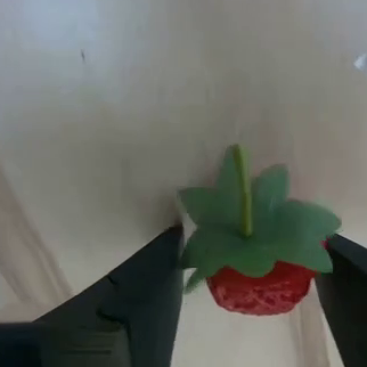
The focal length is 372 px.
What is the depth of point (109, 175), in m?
0.10
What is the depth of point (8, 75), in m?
0.09
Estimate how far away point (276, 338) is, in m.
0.13
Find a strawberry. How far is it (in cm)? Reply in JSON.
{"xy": [255, 275], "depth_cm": 9.0}
